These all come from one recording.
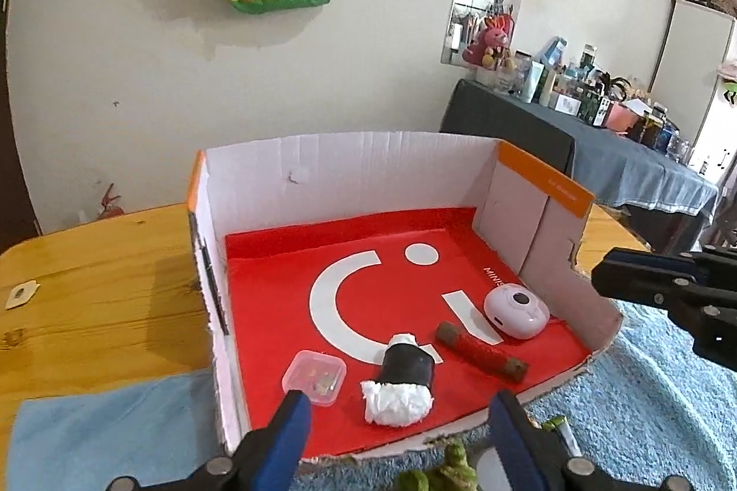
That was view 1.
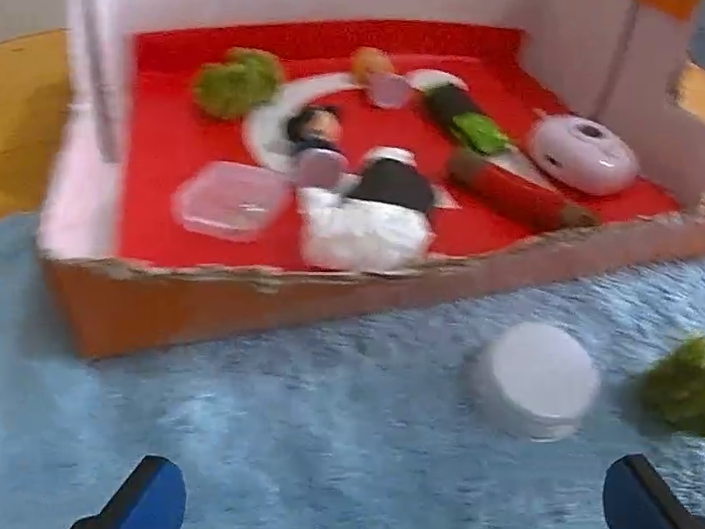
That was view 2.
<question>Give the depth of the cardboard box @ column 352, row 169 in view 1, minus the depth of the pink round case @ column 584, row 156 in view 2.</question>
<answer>65 millimeters</answer>
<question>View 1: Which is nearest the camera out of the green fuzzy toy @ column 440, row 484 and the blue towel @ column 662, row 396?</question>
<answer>The green fuzzy toy</answer>
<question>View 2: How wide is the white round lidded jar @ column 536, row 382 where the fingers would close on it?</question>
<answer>39 millimeters</answer>
